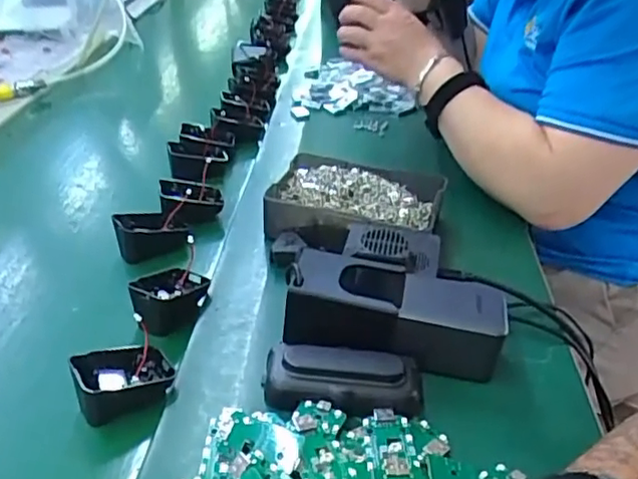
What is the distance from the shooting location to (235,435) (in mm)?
379

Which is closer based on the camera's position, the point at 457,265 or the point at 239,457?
the point at 239,457

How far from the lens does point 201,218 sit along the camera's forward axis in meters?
0.638

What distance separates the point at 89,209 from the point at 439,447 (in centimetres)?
52.4

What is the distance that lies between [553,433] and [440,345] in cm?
9.8

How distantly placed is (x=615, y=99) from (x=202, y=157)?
429 millimetres

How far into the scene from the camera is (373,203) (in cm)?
60.7

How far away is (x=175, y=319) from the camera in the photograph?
48.8cm

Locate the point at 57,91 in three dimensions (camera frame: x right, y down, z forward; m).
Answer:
(-0.445, -0.249, 1.014)

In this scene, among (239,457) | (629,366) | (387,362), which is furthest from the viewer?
(629,366)

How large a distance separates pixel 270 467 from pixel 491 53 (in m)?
0.592

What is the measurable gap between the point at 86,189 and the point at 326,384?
44.9cm

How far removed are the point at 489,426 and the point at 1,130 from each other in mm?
898

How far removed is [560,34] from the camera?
25.06 inches

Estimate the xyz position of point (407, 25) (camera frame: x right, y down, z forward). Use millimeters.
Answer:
(100, -246, 737)

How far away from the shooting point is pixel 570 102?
617 millimetres

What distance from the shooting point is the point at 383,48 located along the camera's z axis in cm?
74.0

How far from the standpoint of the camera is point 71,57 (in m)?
1.184

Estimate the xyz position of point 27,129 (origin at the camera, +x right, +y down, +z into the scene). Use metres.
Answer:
(-0.496, -0.187, 1.005)

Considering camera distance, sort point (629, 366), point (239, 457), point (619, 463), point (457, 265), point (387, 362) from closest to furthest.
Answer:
1. point (619, 463)
2. point (239, 457)
3. point (387, 362)
4. point (457, 265)
5. point (629, 366)

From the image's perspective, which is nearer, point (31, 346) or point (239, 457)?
point (239, 457)

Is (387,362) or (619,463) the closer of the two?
(619,463)

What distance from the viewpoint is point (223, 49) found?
1.346 m
